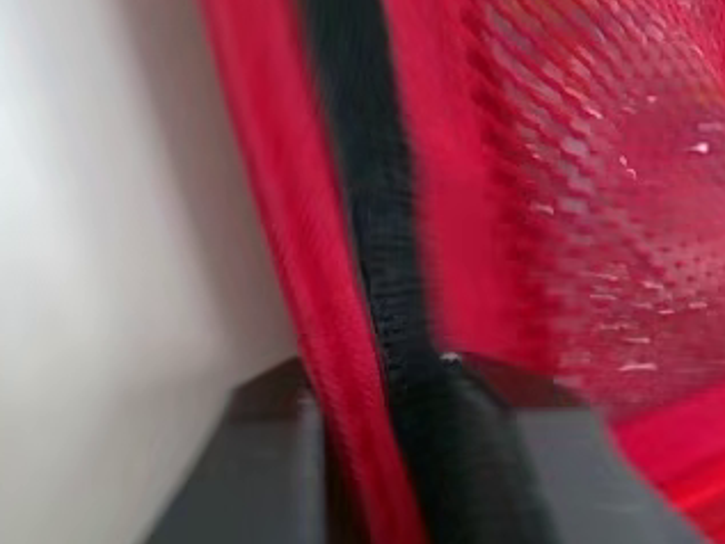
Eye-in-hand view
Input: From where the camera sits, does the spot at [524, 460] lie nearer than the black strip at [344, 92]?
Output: Yes
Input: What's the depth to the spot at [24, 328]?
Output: Roughly 8.5 cm.
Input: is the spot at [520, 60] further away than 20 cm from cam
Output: No
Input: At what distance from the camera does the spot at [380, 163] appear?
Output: It's about 9.8 cm away.
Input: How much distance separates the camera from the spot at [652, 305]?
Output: Depth: 12.6 cm.
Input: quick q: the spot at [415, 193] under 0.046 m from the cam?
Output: No
